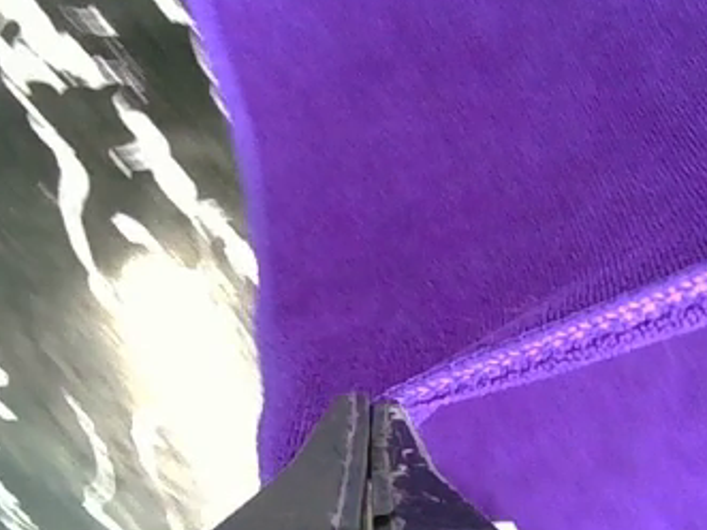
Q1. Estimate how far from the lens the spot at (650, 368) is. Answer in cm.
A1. 27.9 cm.

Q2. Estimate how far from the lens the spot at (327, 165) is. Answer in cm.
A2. 25.5 cm.

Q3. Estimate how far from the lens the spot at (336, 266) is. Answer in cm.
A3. 25.2 cm.

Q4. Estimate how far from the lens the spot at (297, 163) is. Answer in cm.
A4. 25.7 cm.

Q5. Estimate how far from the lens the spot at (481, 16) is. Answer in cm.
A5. 25.0 cm.

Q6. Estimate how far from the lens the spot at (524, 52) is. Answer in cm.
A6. 25.0 cm.

